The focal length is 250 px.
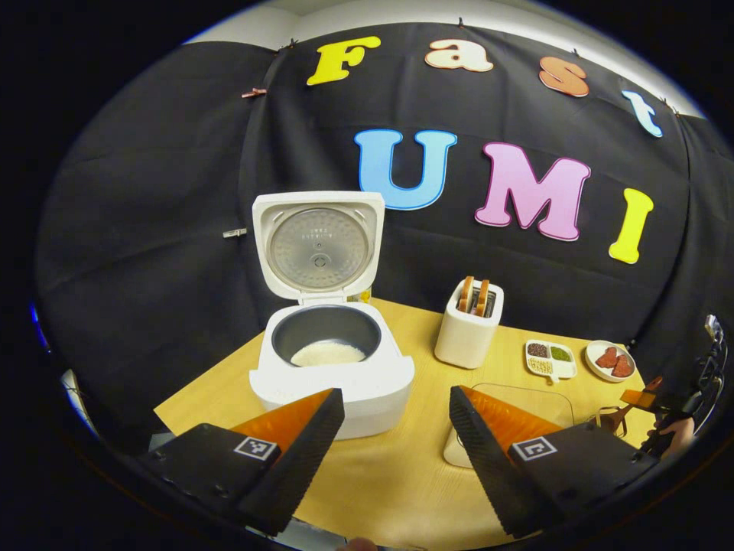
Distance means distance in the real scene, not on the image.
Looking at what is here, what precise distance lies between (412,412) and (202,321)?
87.8cm

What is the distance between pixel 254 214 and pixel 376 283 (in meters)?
0.55

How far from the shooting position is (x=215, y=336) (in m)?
0.89

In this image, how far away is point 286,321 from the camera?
0.46m

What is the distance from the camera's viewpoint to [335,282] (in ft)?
1.70

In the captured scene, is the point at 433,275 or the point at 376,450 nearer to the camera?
the point at 376,450

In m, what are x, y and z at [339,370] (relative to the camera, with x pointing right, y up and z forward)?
(-0.036, -0.134, 0.284)

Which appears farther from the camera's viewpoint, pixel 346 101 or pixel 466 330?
pixel 346 101

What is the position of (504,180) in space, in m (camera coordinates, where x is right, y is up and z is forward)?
(0.387, 0.319, 0.577)

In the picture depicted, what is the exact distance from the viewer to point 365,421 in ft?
0.94

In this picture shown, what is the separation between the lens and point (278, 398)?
248mm

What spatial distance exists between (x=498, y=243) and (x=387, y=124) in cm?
56.2

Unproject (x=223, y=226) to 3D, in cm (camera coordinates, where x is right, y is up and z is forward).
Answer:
(-58.5, 22.6, 85.3)

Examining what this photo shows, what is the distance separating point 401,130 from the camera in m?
0.65

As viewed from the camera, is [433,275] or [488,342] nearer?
[488,342]

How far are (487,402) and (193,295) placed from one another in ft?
3.31

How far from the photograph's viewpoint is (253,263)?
97.4 cm

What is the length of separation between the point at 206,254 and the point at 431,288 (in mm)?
859

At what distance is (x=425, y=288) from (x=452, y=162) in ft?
1.54

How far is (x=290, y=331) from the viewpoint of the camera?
47.2cm

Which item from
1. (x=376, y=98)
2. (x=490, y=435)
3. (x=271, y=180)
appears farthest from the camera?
(x=271, y=180)

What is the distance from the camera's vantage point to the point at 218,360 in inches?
35.24

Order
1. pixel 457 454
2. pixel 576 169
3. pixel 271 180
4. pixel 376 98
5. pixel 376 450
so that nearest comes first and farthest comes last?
1. pixel 457 454
2. pixel 376 450
3. pixel 576 169
4. pixel 376 98
5. pixel 271 180
